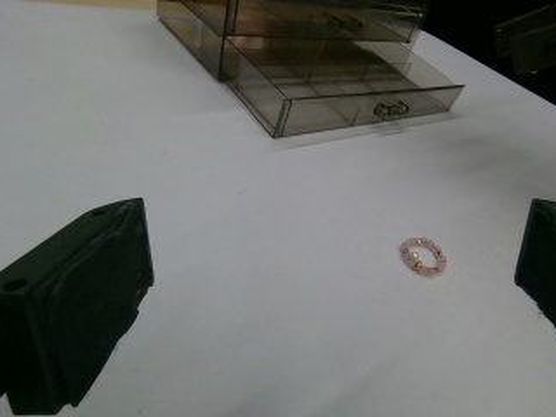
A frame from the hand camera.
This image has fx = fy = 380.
the point at (108, 259) depth (from camera) - 72 millimetres
the point at (188, 259) depth (from camera) - 177 millimetres
the point at (237, 263) depth (from camera) - 181 millimetres
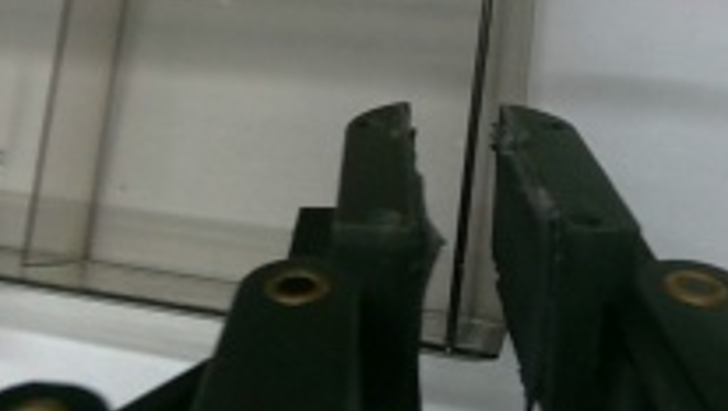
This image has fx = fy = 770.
the point at (592, 47) depth (from camera) - 129 millimetres
the point at (680, 68) depth (from camera) - 125 millimetres
the point at (335, 131) depth (from camera) - 138 millimetres
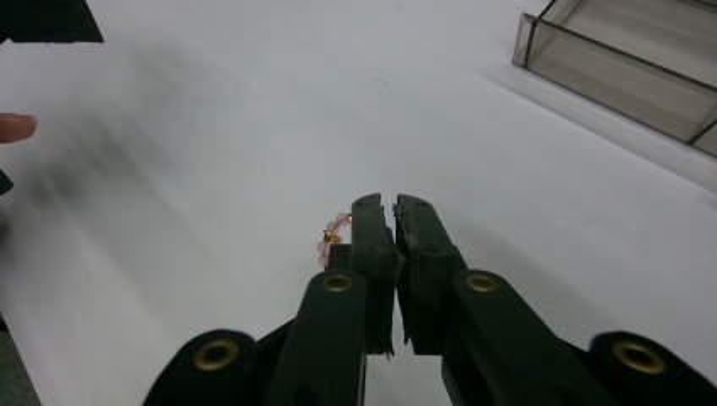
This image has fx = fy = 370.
the point at (239, 315) depth (from camera) - 166 millimetres
the point at (256, 337) depth (from camera) - 160 millimetres
the point at (203, 22) depth (from camera) - 242 millimetres
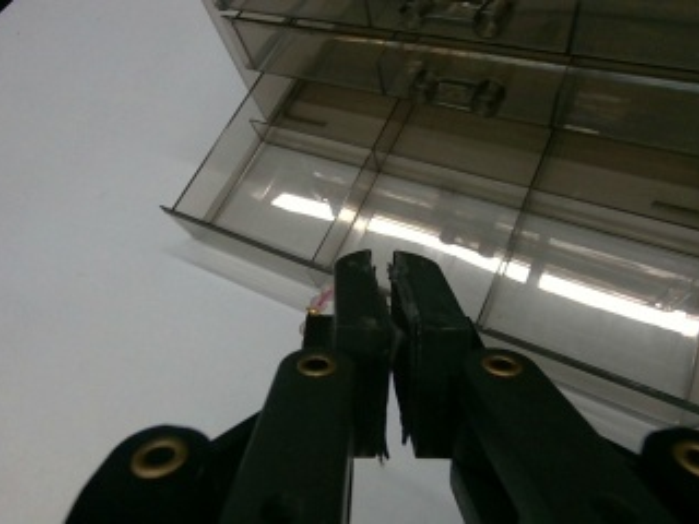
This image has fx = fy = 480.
the point at (22, 199) depth (from camera) - 291 millimetres
the point at (206, 350) depth (from camera) - 213 millimetres
the point at (136, 348) depth (from camera) - 222 millimetres
